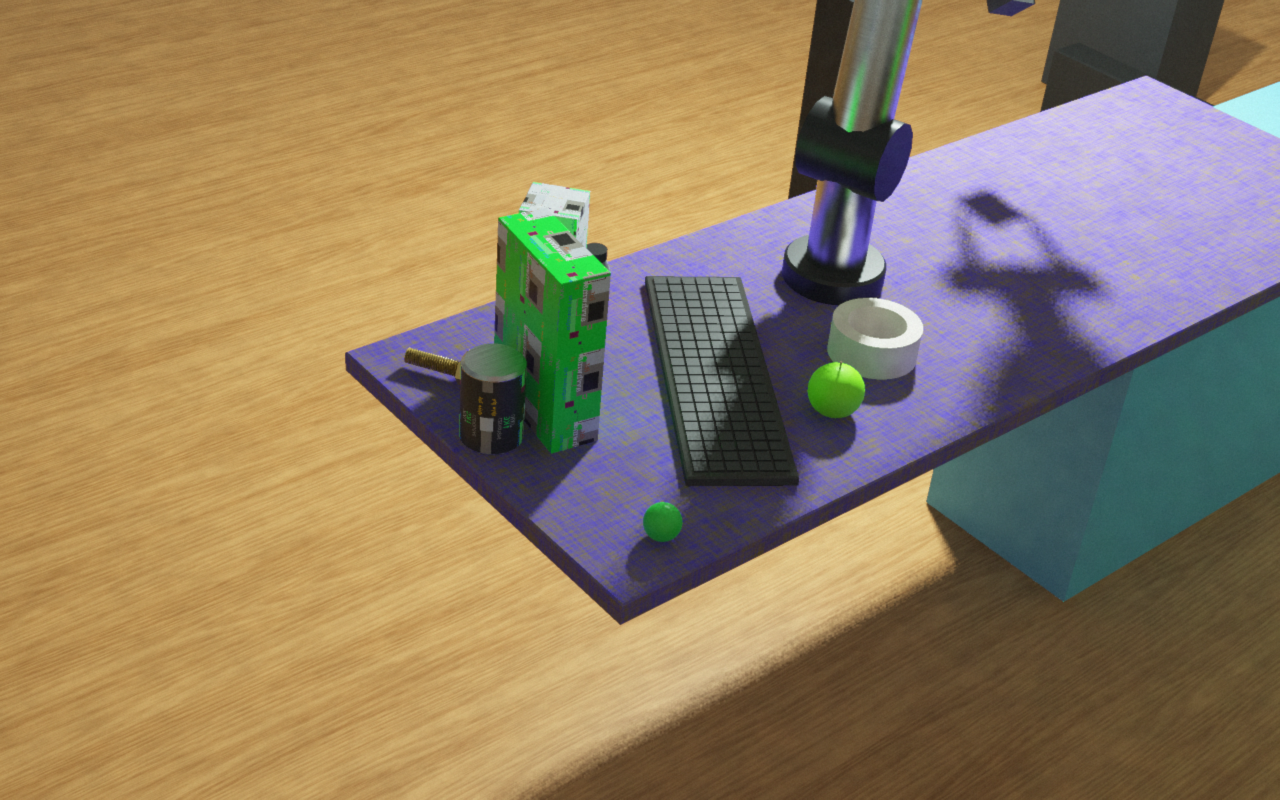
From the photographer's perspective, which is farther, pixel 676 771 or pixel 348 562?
pixel 348 562

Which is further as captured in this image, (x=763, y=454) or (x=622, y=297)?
(x=622, y=297)

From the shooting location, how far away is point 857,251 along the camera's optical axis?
87.69 inches

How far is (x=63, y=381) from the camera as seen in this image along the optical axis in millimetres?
3188

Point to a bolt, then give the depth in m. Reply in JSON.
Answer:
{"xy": [433, 362], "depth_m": 2.023}

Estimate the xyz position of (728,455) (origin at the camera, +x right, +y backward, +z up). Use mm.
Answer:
(102, -1923, -64)

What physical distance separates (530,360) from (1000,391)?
60.8 cm

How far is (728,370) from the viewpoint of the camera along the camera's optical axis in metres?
2.063

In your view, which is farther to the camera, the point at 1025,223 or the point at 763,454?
the point at 1025,223

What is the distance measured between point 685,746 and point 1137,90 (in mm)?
1362

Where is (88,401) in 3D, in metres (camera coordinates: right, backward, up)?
(-1.035, -3.143, -0.003)

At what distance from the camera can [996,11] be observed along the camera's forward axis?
247.8 cm

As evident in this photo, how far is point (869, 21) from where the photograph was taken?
2.063m

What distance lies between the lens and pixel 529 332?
1.898 m

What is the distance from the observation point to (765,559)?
115.17 inches

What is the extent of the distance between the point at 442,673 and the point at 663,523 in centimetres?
96.5

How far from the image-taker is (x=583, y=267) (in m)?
1.825

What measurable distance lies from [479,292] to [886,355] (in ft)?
5.317
